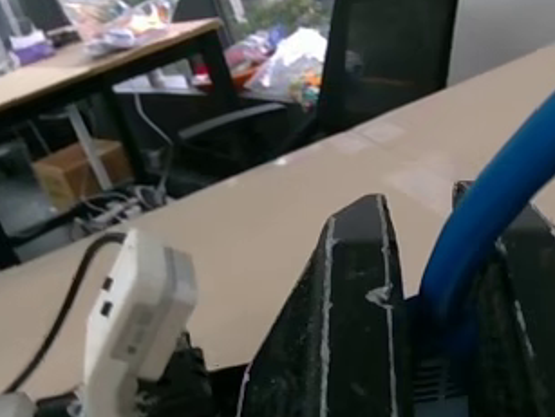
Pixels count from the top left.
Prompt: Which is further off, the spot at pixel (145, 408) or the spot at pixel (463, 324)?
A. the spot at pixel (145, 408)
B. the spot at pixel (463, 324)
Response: A

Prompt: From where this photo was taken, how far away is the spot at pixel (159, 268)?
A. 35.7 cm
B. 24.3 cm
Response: B

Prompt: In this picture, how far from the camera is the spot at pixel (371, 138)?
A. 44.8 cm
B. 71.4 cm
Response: B

